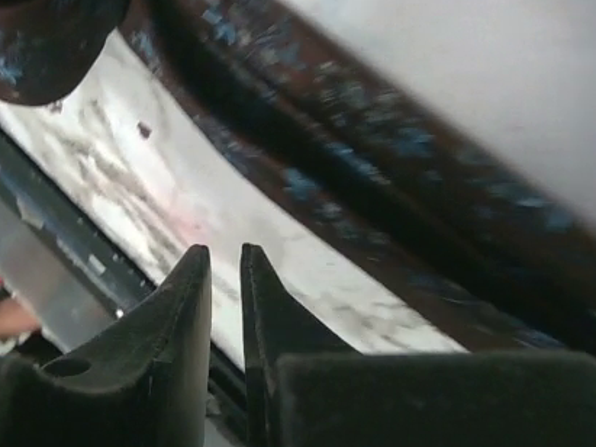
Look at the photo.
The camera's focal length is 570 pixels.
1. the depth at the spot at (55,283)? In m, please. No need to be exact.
I'd say 0.57 m.
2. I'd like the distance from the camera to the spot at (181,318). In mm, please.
I'd say 94 mm.
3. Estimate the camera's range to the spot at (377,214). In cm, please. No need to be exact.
Roughly 15 cm.
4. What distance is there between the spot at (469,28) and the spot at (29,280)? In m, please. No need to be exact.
It comes to 0.68 m.
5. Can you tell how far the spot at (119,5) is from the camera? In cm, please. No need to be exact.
16 cm from the camera.
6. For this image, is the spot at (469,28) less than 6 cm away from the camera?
No.
